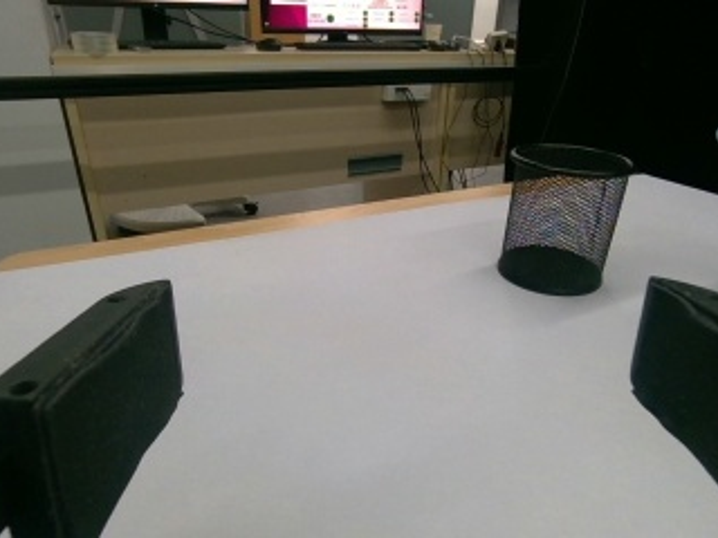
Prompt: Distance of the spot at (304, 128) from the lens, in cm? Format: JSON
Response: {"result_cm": 152.0}

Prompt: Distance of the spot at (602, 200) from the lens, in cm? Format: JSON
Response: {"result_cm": 34.1}

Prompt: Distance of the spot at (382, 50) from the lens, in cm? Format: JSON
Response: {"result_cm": 167.7}

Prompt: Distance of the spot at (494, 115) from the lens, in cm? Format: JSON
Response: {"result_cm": 181.0}

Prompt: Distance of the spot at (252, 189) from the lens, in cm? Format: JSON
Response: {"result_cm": 154.0}

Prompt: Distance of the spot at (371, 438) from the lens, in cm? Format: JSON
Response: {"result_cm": 23.7}

